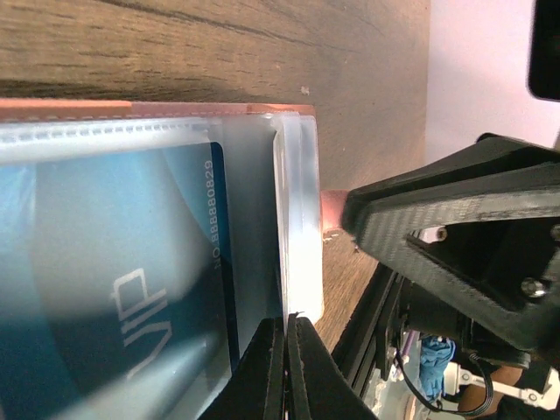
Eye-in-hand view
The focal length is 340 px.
Q: So how far away from us is the surface at [127, 93] in this picture? In metres, please. No need to be exact.
A: Looks like 0.07 m.
Q: Depth estimate for the surface at [335, 355], please. In metres, please. No need to be exact.
A: 0.23 m or so.
Q: Is the surface at [490, 140] farther from the camera than the surface at [162, 367]? True or false?
A: true
Q: Report the depth value at the surface at [482, 204]. In metres, please. No need to be exact.
A: 0.10 m, roughly.
